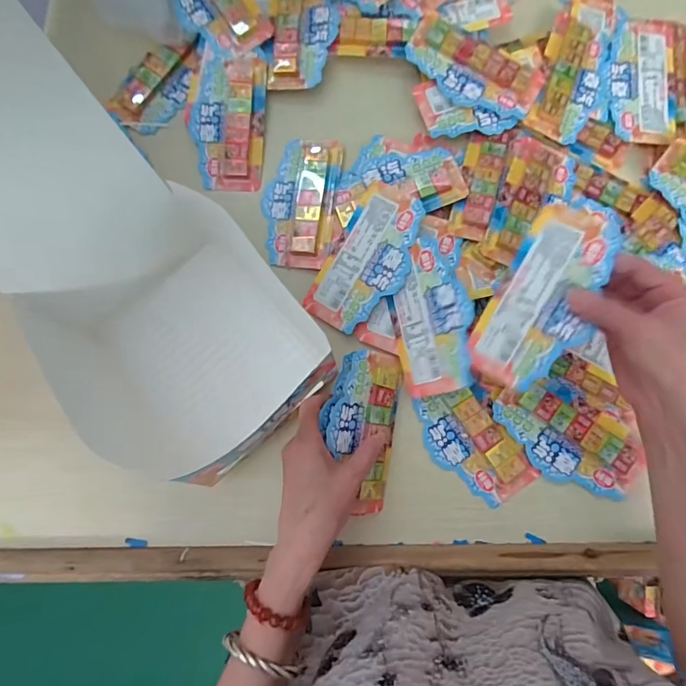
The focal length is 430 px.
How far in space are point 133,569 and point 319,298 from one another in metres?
0.301

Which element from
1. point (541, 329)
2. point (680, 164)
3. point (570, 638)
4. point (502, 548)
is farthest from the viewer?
point (680, 164)

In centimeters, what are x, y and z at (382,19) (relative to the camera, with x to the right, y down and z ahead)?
(4.3, -35.3, 46.4)

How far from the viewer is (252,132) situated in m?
0.458

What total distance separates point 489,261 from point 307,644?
0.373 metres

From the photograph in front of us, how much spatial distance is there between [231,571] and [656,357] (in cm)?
38.2

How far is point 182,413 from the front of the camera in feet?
1.393

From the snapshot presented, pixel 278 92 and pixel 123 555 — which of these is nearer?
pixel 123 555

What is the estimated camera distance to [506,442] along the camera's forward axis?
407 millimetres

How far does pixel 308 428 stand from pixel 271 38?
0.418m

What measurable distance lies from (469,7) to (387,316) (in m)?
0.356

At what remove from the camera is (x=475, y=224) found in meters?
0.424

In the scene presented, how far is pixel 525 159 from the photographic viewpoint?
0.439 m

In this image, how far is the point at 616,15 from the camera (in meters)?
0.477

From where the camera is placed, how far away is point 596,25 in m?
0.472

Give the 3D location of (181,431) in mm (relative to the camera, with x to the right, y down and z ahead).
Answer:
(-161, 89, 425)

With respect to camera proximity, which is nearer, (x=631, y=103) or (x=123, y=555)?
(x=123, y=555)

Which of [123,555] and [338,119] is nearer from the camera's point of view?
[123,555]

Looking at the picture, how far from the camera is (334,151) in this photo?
18.02 inches

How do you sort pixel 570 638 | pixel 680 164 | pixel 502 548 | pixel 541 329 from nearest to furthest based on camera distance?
pixel 570 638, pixel 541 329, pixel 502 548, pixel 680 164

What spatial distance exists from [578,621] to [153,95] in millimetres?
620

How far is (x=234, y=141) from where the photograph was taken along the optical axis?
1.477ft

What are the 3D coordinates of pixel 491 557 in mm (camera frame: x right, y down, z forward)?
(135, 195, 386)
